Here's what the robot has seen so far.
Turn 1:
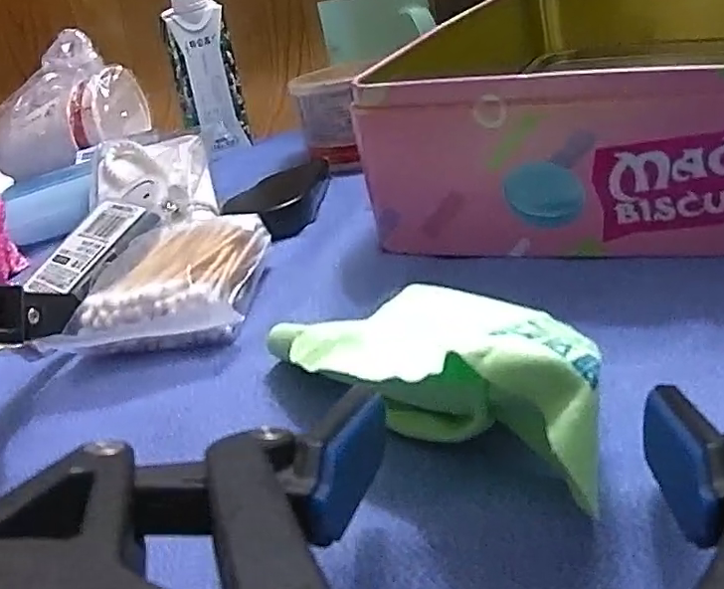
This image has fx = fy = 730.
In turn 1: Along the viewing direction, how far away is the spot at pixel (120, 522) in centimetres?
7.9 cm
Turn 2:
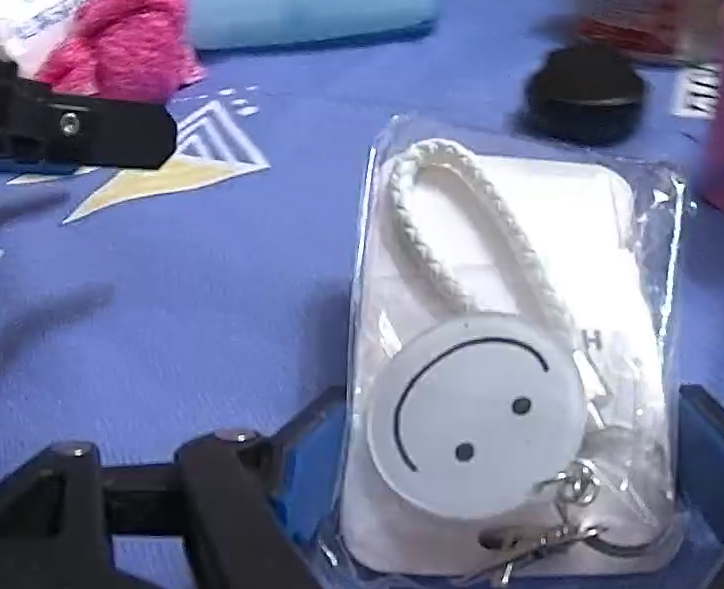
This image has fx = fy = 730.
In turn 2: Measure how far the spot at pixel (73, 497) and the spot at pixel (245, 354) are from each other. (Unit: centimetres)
10.9 cm
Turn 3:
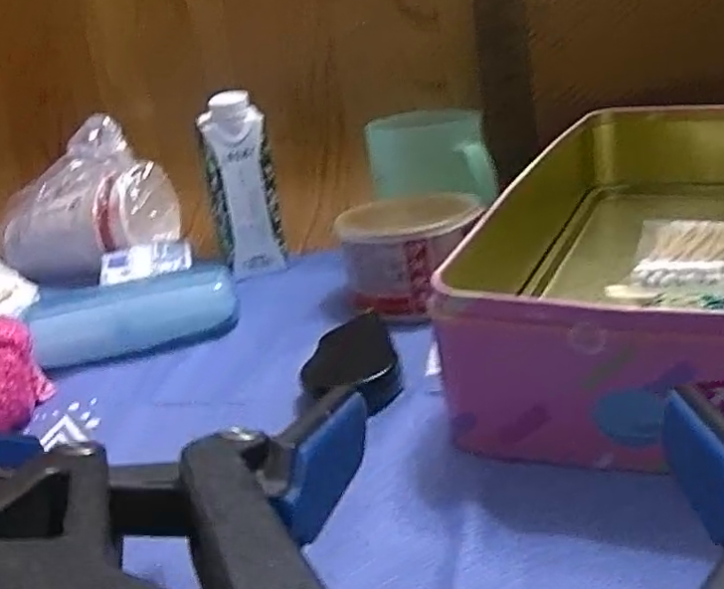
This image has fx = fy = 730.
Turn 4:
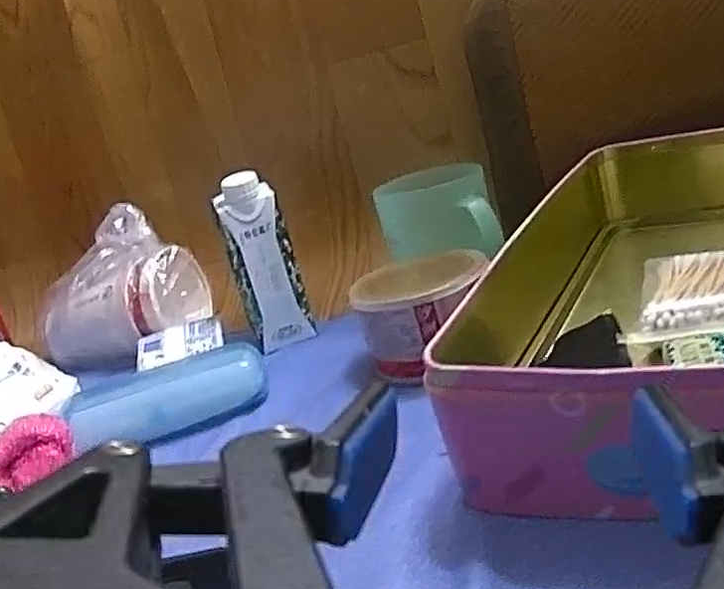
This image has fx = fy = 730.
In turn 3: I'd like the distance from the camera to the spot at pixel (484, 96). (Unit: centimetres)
54.0 cm
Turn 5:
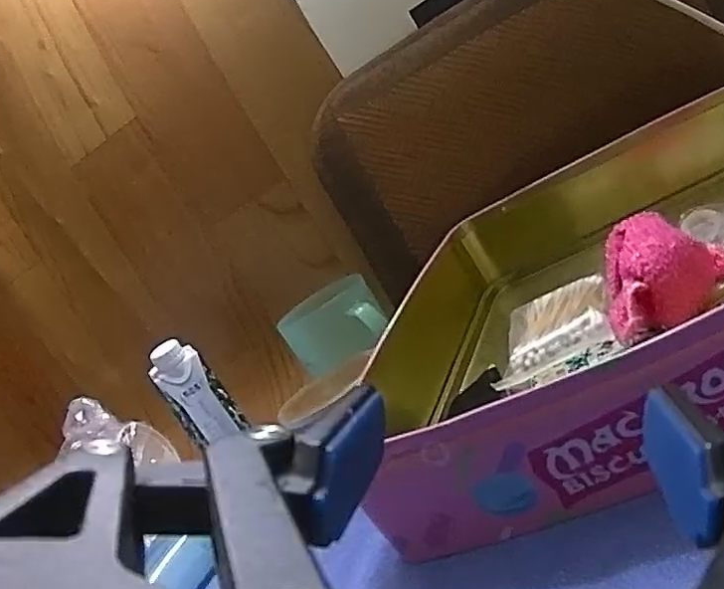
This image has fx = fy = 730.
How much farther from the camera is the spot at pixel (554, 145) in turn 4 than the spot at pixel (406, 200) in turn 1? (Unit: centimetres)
23.5 cm
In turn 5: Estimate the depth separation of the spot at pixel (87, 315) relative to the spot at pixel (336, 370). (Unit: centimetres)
18.1 cm
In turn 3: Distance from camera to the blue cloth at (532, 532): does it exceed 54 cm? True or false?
False
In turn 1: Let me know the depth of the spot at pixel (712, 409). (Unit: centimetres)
17.8 cm
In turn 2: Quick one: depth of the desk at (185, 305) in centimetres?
21.0 cm
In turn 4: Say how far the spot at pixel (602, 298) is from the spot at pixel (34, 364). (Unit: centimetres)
38.2 cm
